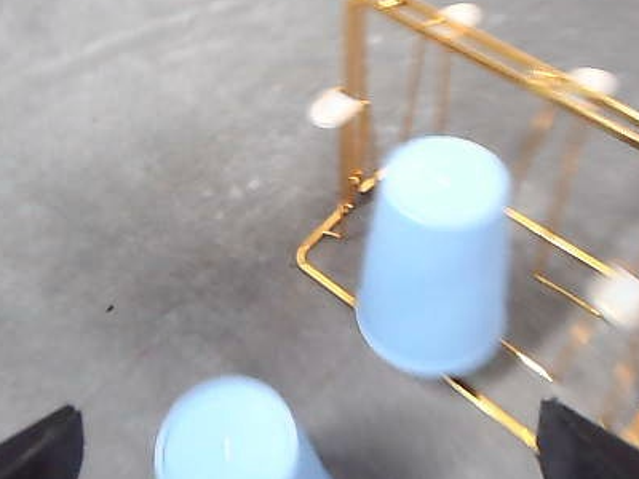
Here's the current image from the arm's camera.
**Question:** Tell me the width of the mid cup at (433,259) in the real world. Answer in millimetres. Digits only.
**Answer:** 72

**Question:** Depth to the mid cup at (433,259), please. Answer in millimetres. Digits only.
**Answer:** 324

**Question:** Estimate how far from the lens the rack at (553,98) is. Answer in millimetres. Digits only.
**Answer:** 318

